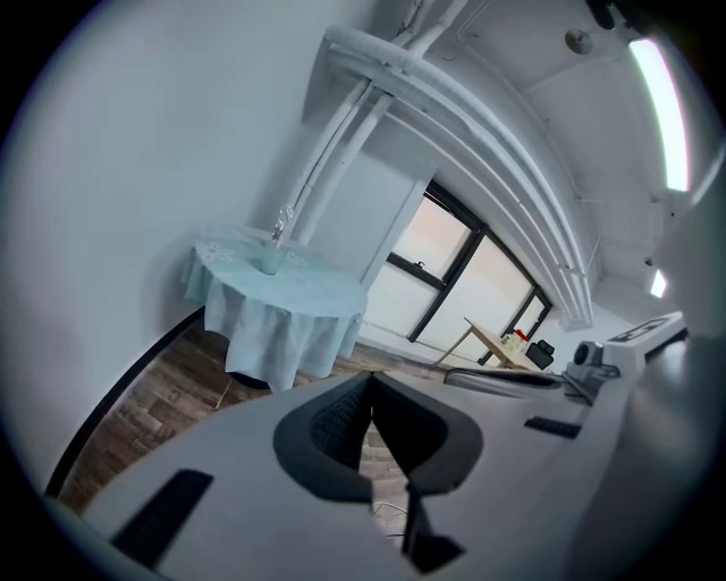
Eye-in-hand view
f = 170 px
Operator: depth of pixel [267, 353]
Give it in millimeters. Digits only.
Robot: 480
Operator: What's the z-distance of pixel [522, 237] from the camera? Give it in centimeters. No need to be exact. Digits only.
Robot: 152
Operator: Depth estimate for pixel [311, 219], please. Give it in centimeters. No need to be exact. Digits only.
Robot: 105
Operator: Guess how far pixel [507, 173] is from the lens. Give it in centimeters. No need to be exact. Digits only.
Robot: 97
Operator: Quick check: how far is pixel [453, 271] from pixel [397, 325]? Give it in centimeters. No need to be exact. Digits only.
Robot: 92
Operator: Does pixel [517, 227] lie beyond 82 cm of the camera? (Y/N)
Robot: Y.
